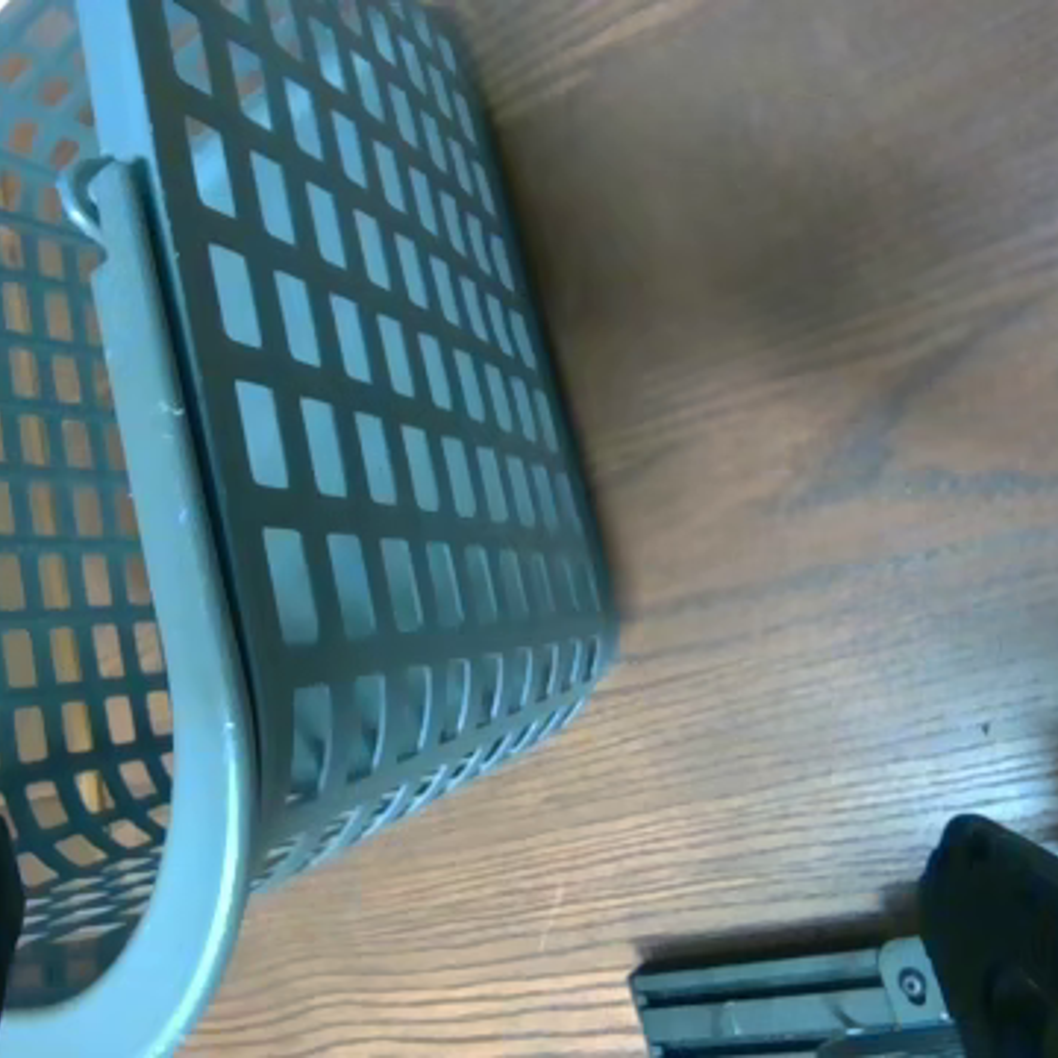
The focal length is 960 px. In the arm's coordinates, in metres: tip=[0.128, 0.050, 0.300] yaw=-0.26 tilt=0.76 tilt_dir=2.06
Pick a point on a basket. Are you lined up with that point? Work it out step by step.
Basket: pixel (33, 553)
Going straight down, the gripper lands at: (914, 674)
Gap right in the image ≈ -0.301 m
Gap up in the image ≈ 0.044 m
Image right, in the arm's axes = (cos(yaw), sin(yaw)) = (cos(-0.26), sin(-0.26)) = (0.966, -0.257)
Image up, in the arm's axes = (-sin(yaw), cos(yaw)) = (0.257, 0.966)
Move = gap right * image right + gap up * image up = -0.301 * (0.966, -0.257) + 0.044 * (0.257, 0.966) = (-0.279, 0.120) m
Goal = tip + move = (0.128, 0.050) + (-0.279, 0.120) = (-0.151, 0.170) m
Distance to move = sqrt((-0.279)^2 + 0.120^2) = 0.304 m
Lined up (within 0.02 m)? 0.304 >= 0.02, so no
